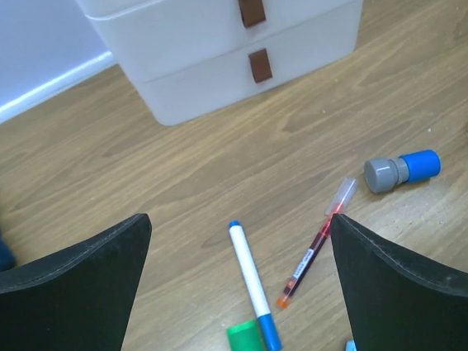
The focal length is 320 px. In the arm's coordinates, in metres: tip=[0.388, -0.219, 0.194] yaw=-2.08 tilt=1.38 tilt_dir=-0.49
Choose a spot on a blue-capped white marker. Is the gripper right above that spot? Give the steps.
Blue-capped white marker: at (249, 272)
Going straight down, the gripper lands at: (271, 290)
Gap right in the image ≈ -0.019 m
Gap up in the image ≈ 0.014 m
Image right, in the arm's axes = (cos(yaw), sin(yaw)) = (cos(-2.08), sin(-2.08)) = (-0.487, -0.873)
Image up, in the arm's axes = (-sin(yaw), cos(yaw)) = (0.873, -0.487)
Move = gap right × image right + gap up × image up = -0.019 × (-0.487, -0.873) + 0.014 × (0.873, -0.487) = (0.021, 0.010) m
Goal = tip + move = (0.388, -0.219) + (0.021, 0.010) = (0.409, -0.209) m
Distance to move = √(0.021² + 0.010²) = 0.023 m
Lined up (within 0.02 m)? 0.023 ≥ 0.02, so no
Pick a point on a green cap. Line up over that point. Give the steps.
Green cap: at (246, 344)
Going straight down, the gripper lands at: (271, 290)
Gap right in the image ≈ -0.021 m
Gap up in the image ≈ -0.046 m
Image right, in the arm's axes = (cos(yaw), sin(yaw)) = (cos(-2.08), sin(-2.08)) = (-0.487, -0.873)
Image up, in the arm's axes = (-sin(yaw), cos(yaw)) = (0.873, -0.487)
Move = gap right × image right + gap up × image up = -0.021 × (-0.487, -0.873) + (-0.046) × (0.873, -0.487) = (-0.030, 0.041) m
Goal = tip + move = (0.388, -0.219) + (-0.030, 0.041) = (0.358, -0.178) m
Distance to move = √((-0.030)² + 0.041²) = 0.051 m
Lined up before moving (within 0.02 m)? 0.051 ≥ 0.02, so no
